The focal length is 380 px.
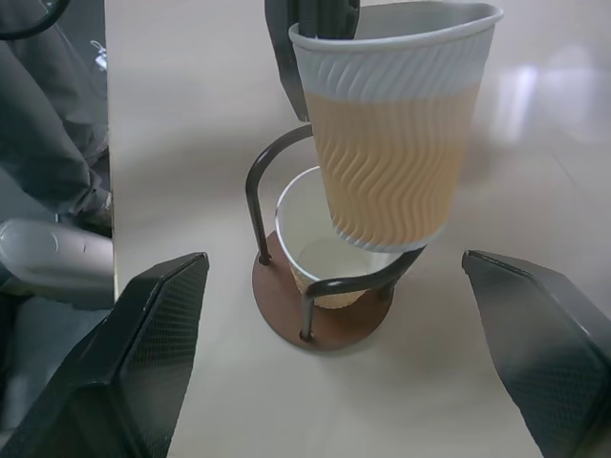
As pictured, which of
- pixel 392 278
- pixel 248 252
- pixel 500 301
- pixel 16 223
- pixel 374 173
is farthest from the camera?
pixel 16 223

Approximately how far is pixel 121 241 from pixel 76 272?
120 mm

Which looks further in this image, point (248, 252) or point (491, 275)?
point (248, 252)

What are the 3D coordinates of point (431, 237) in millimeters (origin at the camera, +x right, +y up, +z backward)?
(57, -3, -163)

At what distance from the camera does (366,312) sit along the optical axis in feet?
0.866

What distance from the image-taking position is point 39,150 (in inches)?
34.98

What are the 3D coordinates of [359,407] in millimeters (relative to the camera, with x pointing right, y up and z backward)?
(38, -115, -241)

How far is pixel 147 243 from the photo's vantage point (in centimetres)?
30.0

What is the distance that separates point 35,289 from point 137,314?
38.5cm

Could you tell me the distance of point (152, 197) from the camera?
1.056 ft

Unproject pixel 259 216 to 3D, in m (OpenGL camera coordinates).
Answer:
(-0.024, 0.008, -0.219)

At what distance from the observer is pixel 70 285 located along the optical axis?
0.382 m

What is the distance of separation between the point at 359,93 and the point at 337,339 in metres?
0.181

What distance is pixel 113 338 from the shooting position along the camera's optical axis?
2.41 inches

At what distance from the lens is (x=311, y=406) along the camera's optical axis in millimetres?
241

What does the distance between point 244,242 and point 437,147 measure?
0.194 metres

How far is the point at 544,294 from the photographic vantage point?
7.0 cm

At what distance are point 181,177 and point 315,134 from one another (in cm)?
21.4

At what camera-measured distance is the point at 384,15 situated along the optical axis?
0.467 feet

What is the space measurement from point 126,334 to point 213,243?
0.787ft

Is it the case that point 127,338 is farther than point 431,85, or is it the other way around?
point 431,85

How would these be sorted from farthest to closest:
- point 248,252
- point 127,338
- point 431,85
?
point 248,252, point 431,85, point 127,338

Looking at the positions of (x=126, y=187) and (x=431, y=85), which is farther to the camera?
(x=126, y=187)
